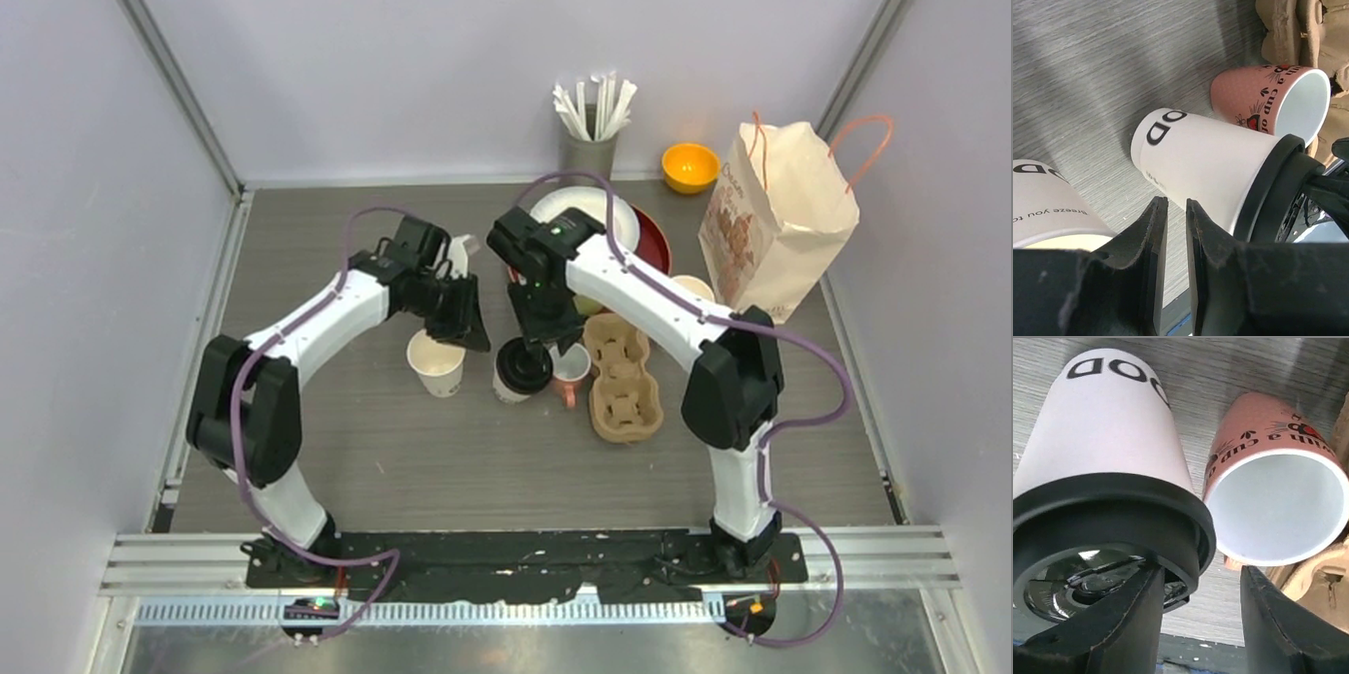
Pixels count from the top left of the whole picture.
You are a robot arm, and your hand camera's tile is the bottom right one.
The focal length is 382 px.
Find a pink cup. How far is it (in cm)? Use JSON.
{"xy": [1284, 504], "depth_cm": 20.7}
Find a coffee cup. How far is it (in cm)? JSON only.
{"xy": [1114, 422], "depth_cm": 15.1}
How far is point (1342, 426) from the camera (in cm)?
18.9
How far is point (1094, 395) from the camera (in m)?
0.163
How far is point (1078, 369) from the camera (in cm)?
18.4
